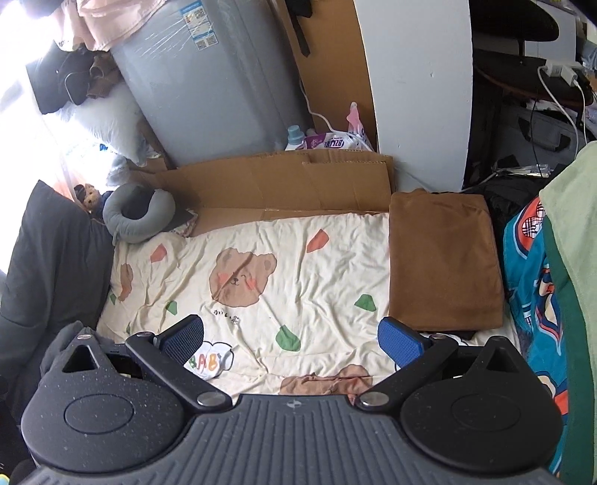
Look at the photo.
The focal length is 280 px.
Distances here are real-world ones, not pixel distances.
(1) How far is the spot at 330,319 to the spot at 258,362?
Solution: 19.8cm
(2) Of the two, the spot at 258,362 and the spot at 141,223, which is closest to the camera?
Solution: The spot at 258,362
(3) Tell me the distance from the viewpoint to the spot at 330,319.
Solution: 63.4cm
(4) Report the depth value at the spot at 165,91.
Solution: 69.0cm
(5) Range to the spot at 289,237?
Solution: 82.9cm
